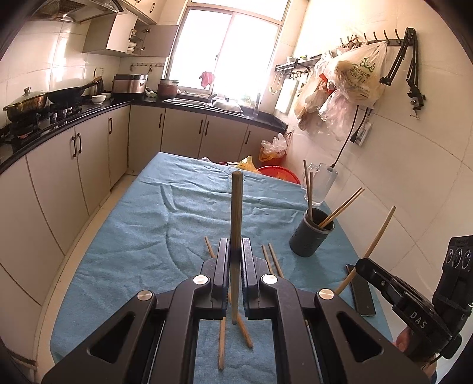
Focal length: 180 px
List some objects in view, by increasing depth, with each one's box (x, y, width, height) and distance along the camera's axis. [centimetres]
- black smartphone: [346, 264, 30, 52], 30.2 cm
- dark gray cup: [289, 208, 45, 49], 38.4 cm
- clear glass pitcher: [301, 163, 37, 44], 60.2 cm
- white plastic bag: [318, 90, 39, 51], 71.2 cm
- white bowl: [91, 95, 15, 9], 96.1 cm
- rice cooker: [112, 74, 36, 24], 115.5 cm
- pink cloth: [199, 71, 16, 18], 151.6 cm

